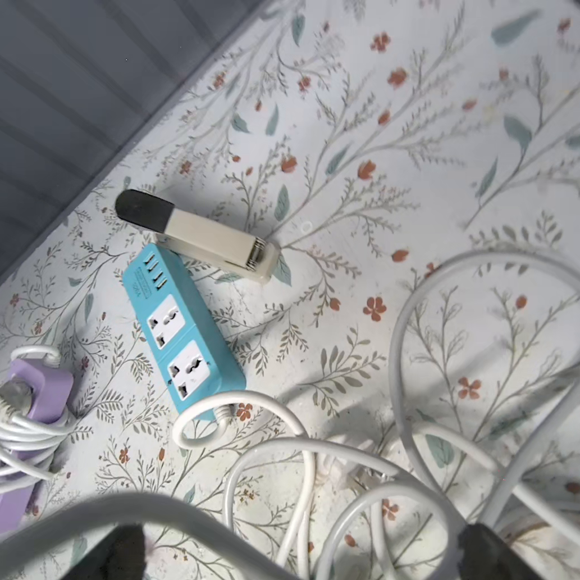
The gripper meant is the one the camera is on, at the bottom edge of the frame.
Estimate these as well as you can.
How much farther forward along the tool axis is the blue power strip seen at (182, 332) than the fingertips?
A) 0.212 m
B) 0.111 m
A) 0.212 m
The blue power strip seen at (182, 332) is on the left or the right of the end effector?
A) left
B) right
A) left
